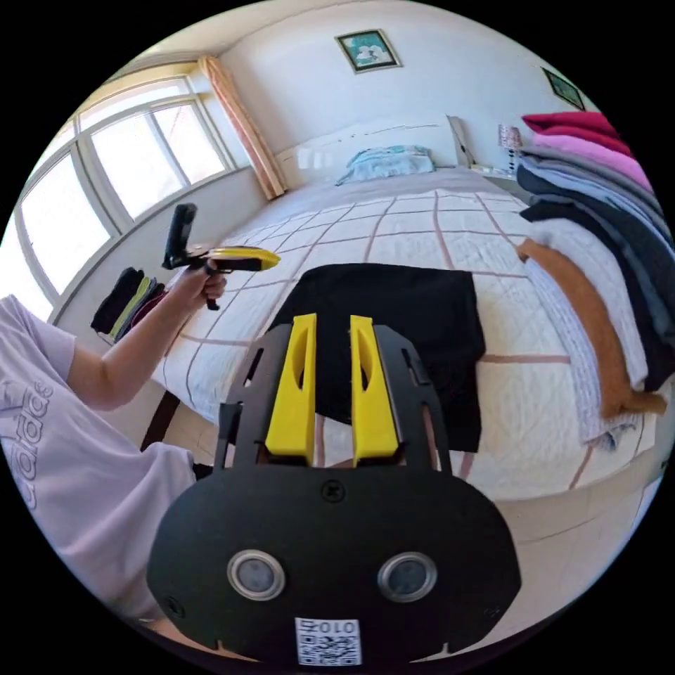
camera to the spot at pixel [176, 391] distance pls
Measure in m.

0.508 meters

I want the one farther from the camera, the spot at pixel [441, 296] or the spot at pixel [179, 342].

The spot at pixel [179, 342]

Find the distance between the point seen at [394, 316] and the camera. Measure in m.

0.328 meters

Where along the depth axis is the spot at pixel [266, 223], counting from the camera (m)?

1.237 meters

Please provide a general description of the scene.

The photo shows a bright bedroom in which a bed with a checked cover holds a dark piece of fabric laid out flat and a tall stack of folded textiles. A person in a light-coloured top stands at the left, holding a black and yellow hand-held device. A black gripper with yellow jaws occupies the foreground, and there are windows with a curtain along the left wall.

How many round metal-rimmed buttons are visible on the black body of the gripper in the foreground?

There are two round metal-rimmed buttons.

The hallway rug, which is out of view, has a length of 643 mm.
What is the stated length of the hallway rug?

643 mm.

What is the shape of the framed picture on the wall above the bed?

Rectangular.

